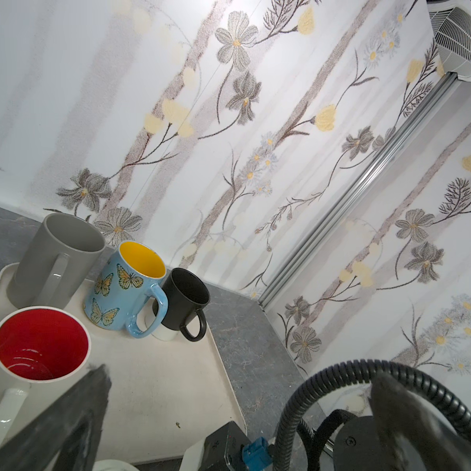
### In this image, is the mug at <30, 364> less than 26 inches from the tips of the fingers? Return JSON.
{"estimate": true}

